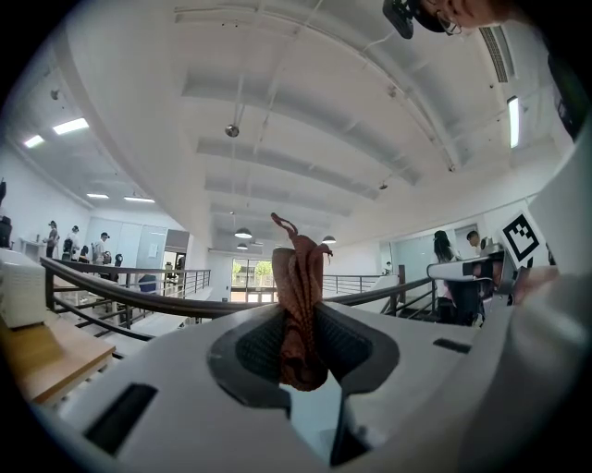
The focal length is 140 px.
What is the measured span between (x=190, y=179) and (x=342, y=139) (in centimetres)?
349.1

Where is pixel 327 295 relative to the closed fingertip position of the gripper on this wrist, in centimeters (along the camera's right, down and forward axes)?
(145.7, 275.2, 605.2)

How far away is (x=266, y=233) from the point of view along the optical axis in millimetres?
6515

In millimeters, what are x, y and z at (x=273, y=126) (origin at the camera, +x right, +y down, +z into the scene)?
(-439, -2082, 2256)

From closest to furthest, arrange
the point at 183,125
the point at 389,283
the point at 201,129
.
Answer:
the point at 183,125 < the point at 201,129 < the point at 389,283

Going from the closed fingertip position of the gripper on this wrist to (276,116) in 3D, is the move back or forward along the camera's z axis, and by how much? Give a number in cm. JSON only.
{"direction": "forward", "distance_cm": 193.9}

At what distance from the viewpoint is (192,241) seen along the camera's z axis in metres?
4.241

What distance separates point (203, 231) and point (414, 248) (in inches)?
322.04

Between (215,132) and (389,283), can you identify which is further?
(389,283)

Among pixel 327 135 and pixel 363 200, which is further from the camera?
pixel 363 200

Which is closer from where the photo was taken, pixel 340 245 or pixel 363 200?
pixel 363 200

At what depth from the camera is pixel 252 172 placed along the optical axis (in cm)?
345.4

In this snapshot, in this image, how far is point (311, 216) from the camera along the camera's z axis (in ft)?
18.229

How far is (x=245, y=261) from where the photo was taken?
6487 mm

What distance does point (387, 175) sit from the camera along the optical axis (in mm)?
3372

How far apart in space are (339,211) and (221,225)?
198.11 inches

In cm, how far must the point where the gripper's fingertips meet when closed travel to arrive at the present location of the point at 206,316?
71.7

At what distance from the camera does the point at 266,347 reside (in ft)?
0.253

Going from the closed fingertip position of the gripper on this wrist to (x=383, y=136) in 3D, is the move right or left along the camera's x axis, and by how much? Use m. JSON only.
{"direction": "right", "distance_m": 1.778}

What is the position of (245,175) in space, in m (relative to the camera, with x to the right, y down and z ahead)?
(-1.392, -1.653, 3.548)

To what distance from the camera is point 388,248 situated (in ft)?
17.226

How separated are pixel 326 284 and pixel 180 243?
6.197 meters

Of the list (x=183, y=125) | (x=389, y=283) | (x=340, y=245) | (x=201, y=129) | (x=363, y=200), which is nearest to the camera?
(x=183, y=125)

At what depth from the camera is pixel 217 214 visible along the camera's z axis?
4.966 m

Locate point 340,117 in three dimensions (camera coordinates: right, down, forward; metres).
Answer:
(0.796, -2.116, 2.021)

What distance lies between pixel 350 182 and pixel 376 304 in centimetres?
338.8

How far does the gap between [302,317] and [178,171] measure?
3.444 m
